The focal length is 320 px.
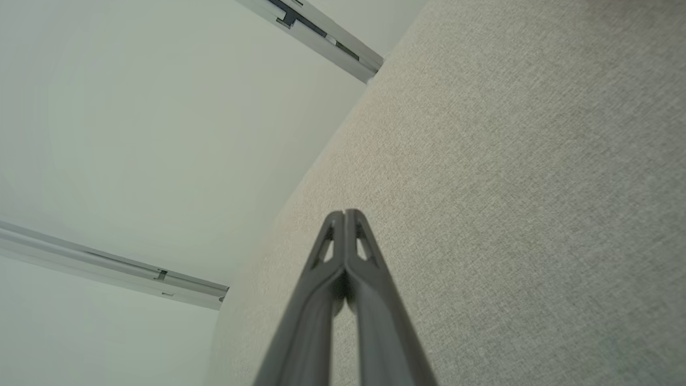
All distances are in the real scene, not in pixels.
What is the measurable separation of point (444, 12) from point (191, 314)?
1165 mm

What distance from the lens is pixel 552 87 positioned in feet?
0.64

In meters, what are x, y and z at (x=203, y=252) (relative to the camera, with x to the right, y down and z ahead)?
(-0.515, 0.220, 1.162)

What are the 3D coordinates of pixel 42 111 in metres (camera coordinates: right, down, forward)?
(-0.778, -0.212, 0.777)

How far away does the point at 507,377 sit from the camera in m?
0.17

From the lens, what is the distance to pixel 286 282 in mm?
413

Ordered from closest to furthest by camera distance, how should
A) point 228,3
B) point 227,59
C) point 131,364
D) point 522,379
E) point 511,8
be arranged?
point 522,379 → point 511,8 → point 228,3 → point 227,59 → point 131,364

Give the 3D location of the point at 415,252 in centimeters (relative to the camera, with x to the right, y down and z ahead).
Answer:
(5.4, 4.4, 24.0)

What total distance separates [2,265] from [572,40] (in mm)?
1381

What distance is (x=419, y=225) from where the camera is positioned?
9.67 inches

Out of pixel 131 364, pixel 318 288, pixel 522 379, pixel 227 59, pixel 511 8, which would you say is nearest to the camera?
pixel 318 288

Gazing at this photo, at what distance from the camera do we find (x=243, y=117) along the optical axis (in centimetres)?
86.1

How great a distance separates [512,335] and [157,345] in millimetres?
1108

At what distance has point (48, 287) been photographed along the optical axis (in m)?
0.91

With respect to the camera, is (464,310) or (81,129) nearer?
(464,310)

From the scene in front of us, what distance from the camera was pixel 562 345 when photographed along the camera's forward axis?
152 mm

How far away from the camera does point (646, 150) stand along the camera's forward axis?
5.75 inches

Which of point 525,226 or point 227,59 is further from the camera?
point 227,59

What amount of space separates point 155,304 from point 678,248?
1255mm

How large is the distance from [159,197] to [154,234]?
0.17 meters

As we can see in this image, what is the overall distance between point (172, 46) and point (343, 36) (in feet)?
1.32

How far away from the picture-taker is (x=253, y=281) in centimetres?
54.2

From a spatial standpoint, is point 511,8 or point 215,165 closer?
point 511,8
